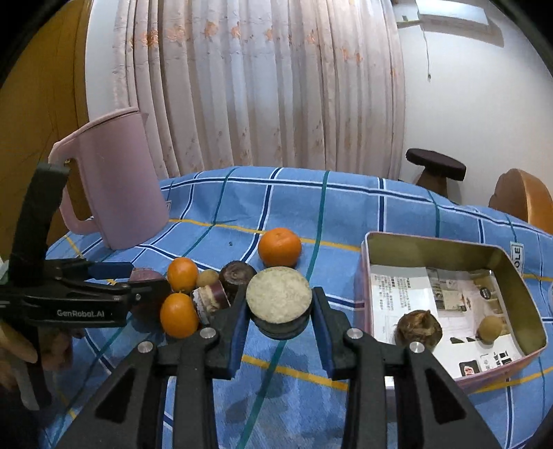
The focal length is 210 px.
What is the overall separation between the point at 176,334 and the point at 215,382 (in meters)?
0.050

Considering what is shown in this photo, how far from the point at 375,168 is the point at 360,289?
6.532 feet

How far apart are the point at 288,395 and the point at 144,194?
0.327m

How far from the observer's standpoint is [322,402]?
0.113 m

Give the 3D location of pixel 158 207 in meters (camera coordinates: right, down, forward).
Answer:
(-0.205, -0.052, 0.319)

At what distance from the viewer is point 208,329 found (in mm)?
79

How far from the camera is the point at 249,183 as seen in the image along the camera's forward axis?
1.018 feet

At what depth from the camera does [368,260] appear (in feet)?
0.537

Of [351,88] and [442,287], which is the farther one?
[351,88]

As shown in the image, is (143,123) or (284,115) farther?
(284,115)

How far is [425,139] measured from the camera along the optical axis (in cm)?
172.2

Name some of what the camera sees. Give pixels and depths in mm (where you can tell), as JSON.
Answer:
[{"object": "stool", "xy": [436, 166], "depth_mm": 1344}, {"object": "curtain", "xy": [259, 86], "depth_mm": 907}, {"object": "tin box", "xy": [518, 287]}]

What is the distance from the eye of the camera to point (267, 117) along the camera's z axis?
1.011 meters

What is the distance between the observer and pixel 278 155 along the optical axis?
1.139m

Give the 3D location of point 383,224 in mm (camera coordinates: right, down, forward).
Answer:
(129, -17, 239)

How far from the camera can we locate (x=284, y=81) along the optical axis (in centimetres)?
94.7

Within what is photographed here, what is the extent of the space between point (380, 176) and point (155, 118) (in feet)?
6.467

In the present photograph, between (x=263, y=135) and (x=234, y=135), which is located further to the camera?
(x=263, y=135)
